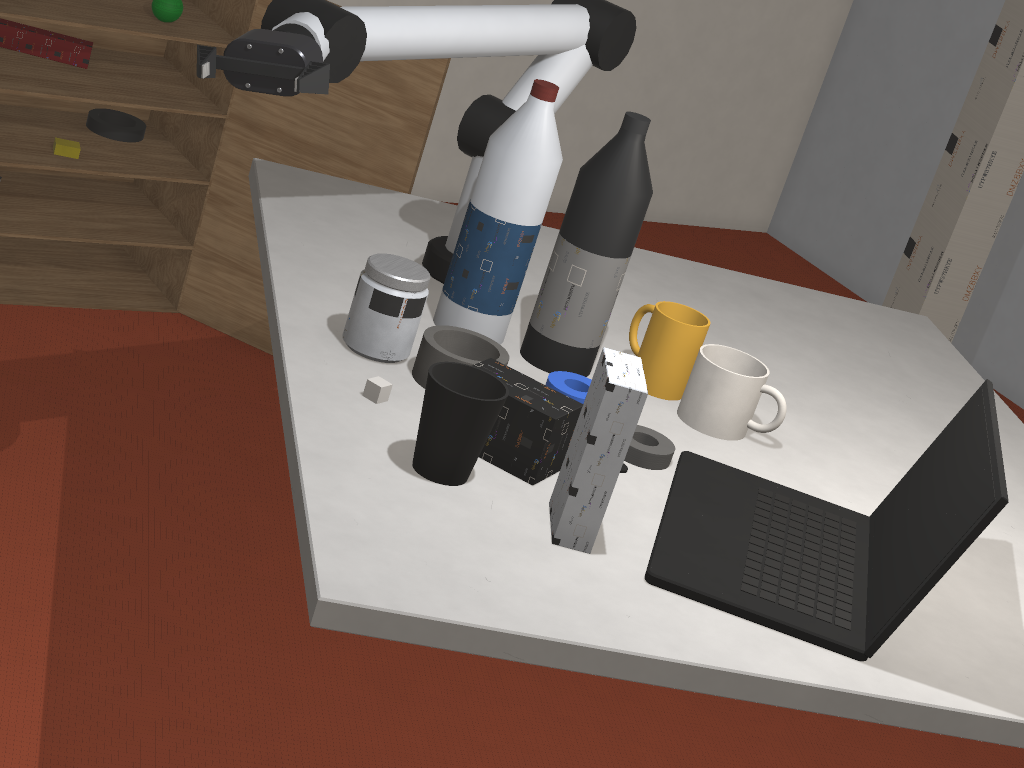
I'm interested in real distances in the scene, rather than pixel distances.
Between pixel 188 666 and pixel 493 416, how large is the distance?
3.127 feet

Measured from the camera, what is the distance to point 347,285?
7.645 ft

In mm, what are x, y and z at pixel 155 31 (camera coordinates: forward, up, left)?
(3471, 628, 636)

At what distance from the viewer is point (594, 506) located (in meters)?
1.851

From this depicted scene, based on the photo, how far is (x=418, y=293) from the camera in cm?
212.6

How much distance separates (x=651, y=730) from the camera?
288.0 cm

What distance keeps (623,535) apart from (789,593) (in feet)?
0.565

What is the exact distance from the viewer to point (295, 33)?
6.722 feet

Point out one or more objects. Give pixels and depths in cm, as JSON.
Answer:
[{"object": "mug", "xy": [727, 394], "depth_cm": 222.1}, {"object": "box", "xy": [597, 450], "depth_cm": 182.8}]

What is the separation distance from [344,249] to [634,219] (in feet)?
1.380

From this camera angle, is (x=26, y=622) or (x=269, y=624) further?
(x=269, y=624)

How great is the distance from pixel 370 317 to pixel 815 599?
576 mm

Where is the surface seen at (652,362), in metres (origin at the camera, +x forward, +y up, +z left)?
(2.291, 0.025, -0.165)

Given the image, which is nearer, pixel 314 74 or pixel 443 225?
pixel 314 74

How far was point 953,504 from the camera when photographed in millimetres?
1876

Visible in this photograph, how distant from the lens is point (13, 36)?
11.689ft

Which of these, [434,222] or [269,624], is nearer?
[434,222]

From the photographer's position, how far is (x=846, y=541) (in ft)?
6.730
